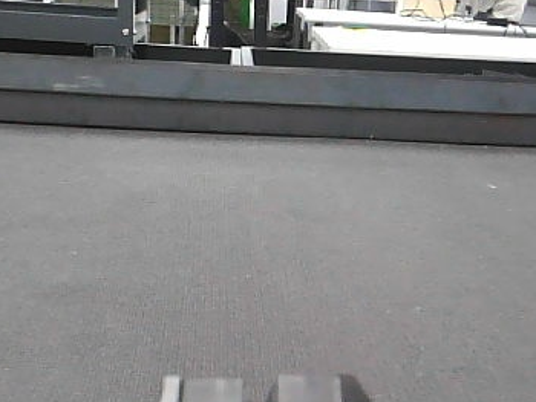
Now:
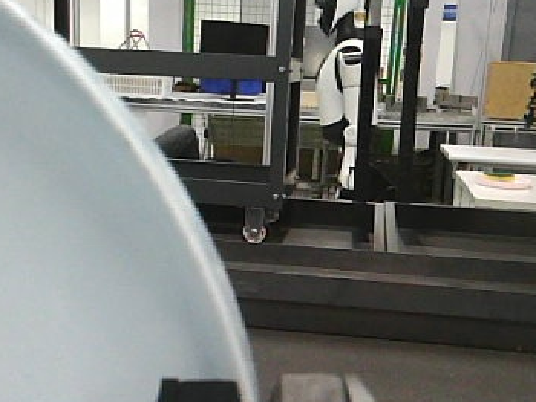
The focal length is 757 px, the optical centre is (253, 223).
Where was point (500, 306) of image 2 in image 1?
[353, 94]
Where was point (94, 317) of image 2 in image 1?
out of view
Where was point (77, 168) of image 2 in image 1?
out of view
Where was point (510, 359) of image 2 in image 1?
[363, 146]
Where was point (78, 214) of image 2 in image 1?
out of view
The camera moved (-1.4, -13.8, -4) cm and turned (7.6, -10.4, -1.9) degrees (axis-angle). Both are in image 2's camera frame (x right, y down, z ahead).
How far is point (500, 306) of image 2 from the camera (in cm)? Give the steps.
Same point in image 1: (353, 94)
Lens distortion: small
Without the rotation = (353, 94) rotated by (-7.6, 10.4, 1.9) degrees = (498, 198)
Disparity in y = 198 - 306 = -108 px
Pixels from centre = 198 - 223 = -25 px
Depth = (focal length * move down - pixels from centre * move ahead) / disparity = (757 * (-13.8) - (-25) * (-4)) / (-108) = (-10446.6 - 100) / (-108) = -10546.6 / (-108) = 97.7 cm
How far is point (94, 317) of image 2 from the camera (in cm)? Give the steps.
Same point in image 1: out of view, so can't triangulate
Estimated depth ≈ 13.7 cm
